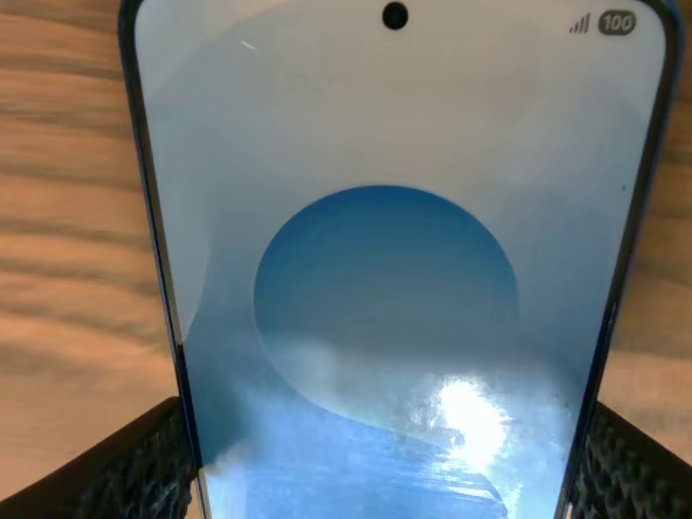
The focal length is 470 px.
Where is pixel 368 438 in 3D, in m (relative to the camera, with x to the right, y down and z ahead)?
(0.004, 0.033, 0.086)

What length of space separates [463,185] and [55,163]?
3.06 inches

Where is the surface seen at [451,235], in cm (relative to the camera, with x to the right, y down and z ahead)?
(1.6, -0.4, 7.0)

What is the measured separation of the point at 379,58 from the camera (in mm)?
62

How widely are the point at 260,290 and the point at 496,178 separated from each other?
0.134 ft

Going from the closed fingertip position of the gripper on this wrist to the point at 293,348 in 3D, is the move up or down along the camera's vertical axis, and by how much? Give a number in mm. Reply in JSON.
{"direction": "up", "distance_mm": 19}

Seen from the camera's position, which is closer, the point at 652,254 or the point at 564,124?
the point at 564,124

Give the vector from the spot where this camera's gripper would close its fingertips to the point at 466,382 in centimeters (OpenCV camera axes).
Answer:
(1.3, -1.3, -1.6)

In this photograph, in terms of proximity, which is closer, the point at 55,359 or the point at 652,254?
the point at 652,254

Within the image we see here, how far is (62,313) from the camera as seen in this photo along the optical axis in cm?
10.8

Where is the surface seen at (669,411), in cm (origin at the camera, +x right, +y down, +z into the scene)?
(7.0, 3.3, 9.5)

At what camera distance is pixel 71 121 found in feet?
0.297

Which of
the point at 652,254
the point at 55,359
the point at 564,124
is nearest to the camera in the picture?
the point at 564,124

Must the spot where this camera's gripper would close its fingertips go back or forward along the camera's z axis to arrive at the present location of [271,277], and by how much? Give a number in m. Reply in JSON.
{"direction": "back", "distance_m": 0.019}

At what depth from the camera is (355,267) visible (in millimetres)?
74

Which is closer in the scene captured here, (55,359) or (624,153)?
(624,153)

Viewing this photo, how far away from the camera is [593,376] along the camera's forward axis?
0.076 meters

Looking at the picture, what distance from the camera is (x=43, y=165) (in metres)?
0.095

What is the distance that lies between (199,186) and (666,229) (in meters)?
0.081

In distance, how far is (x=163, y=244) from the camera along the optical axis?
7.6 cm

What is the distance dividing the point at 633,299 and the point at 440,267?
0.044 m

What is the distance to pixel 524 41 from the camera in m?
0.058

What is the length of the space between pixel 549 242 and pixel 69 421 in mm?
119

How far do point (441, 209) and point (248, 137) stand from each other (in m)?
0.030

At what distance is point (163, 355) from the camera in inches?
4.26

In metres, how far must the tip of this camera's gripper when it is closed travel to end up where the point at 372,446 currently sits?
0.009

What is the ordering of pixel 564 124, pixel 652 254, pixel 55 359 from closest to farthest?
pixel 564 124
pixel 652 254
pixel 55 359
